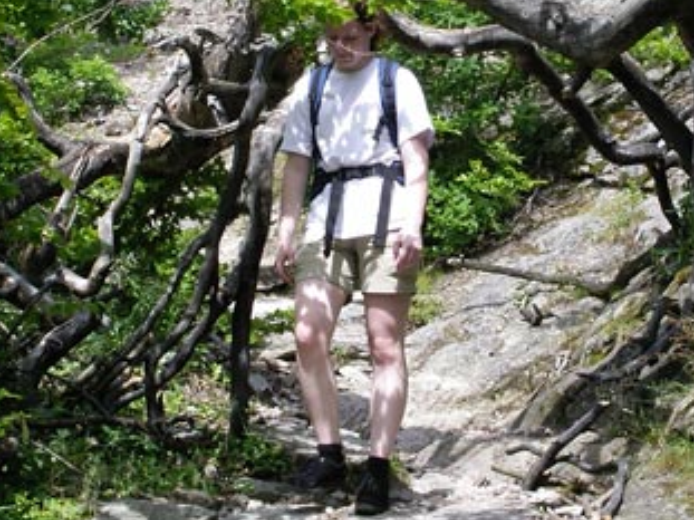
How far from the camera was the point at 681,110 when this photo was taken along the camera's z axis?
34.0ft

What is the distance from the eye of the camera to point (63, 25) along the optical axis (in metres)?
5.40

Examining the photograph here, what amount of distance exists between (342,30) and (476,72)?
6.56m

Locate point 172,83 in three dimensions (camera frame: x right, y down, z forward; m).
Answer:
(-0.90, -0.91, 6.50)

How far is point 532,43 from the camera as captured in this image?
282 inches

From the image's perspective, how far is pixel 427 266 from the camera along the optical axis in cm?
1066

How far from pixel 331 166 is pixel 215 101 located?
1.70 metres

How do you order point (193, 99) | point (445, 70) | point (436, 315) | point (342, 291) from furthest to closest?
point (445, 70)
point (436, 315)
point (193, 99)
point (342, 291)

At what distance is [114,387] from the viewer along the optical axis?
21.4ft

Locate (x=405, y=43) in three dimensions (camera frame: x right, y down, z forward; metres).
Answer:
(0.33, -1.23, 7.11)

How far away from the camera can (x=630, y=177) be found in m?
10.1

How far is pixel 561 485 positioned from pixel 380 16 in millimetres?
2249

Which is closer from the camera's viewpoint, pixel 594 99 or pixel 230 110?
pixel 230 110

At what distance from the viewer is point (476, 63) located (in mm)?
11723

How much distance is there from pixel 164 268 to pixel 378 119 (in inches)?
100

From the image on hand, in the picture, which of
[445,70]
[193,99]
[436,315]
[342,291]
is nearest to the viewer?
[342,291]

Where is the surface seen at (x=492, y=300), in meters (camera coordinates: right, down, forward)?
(1.05, 0.29, 9.15)

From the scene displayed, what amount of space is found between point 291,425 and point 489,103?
5130mm

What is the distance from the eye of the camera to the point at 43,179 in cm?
607

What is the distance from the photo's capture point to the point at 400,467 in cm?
592

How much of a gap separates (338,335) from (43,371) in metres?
3.67

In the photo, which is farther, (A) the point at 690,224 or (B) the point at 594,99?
(B) the point at 594,99

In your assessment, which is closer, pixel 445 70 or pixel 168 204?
pixel 168 204
